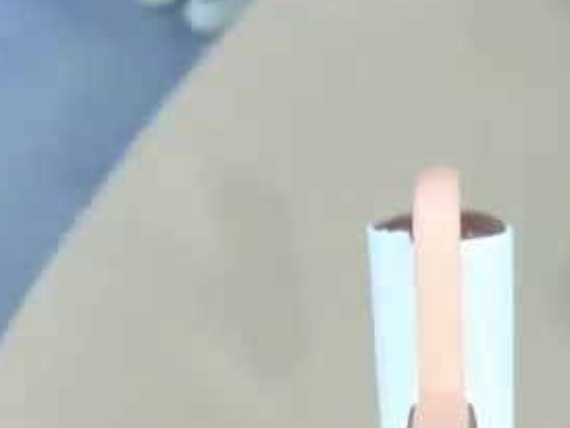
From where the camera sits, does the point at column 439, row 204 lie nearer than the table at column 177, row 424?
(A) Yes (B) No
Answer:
A
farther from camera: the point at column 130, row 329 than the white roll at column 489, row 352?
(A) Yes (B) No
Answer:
A
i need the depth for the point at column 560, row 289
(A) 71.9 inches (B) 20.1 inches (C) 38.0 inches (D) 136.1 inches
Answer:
B
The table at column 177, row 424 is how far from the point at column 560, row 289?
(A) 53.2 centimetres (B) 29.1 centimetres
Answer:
B
